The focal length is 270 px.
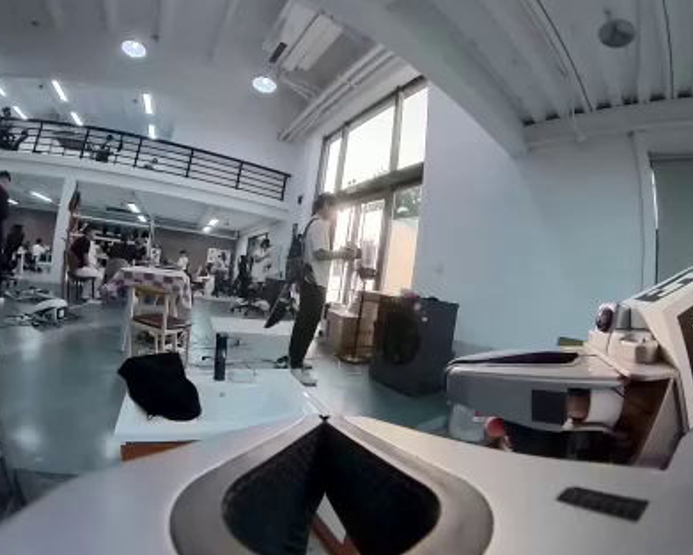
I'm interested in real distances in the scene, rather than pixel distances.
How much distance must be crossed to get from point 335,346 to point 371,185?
282.6cm

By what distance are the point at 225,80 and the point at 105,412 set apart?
6406 mm

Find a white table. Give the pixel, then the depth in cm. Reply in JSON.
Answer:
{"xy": [256, 410], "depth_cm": 86.5}

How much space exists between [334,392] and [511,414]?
7.102ft

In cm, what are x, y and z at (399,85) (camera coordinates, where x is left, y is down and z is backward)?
(-101.5, -352.7, -430.4)

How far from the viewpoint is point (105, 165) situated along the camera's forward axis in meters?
4.094

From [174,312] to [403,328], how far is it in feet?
6.753

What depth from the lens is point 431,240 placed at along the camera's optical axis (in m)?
3.064

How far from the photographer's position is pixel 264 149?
610.9 centimetres

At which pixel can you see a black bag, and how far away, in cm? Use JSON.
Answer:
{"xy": [160, 383], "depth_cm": 61.1}

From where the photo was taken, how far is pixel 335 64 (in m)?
4.575

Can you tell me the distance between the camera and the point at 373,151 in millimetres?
4735

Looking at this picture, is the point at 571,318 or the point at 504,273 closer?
the point at 571,318

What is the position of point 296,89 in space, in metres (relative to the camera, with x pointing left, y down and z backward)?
(1.052, -4.201, -5.184)

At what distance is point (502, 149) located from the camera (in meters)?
2.416

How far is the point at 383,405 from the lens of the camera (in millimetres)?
1973

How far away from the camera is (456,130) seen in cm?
290.4

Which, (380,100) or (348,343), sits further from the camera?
(380,100)
